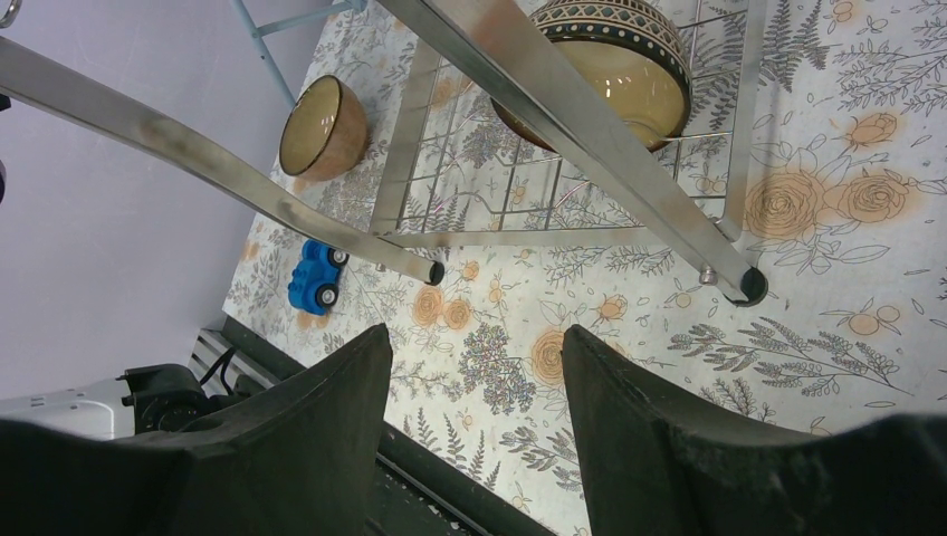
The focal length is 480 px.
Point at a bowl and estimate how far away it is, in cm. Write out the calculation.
Position in the image: (324, 155)
Edge pixels: (311, 180), (343, 83)
Span in the image = √((343 − 311)² + (180 − 83)²) = 102 px
Real span ≈ 11.5 cm
Depth = focal length × real span / span in the image = 480 × 11.5 / 102 = 54.1 cm
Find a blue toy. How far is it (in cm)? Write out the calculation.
Position in the image: (314, 285)
Edge pixels: (294, 270), (338, 286)
Span in the image = √((338 − 294)² + (286 − 270)²) = 47 px
Real span ≈ 5.2 cm
Depth = focal length × real span / span in the image = 480 × 5.2 / 47 = 53.1 cm
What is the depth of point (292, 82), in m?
0.817
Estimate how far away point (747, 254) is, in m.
0.281
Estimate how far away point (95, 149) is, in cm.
65.5
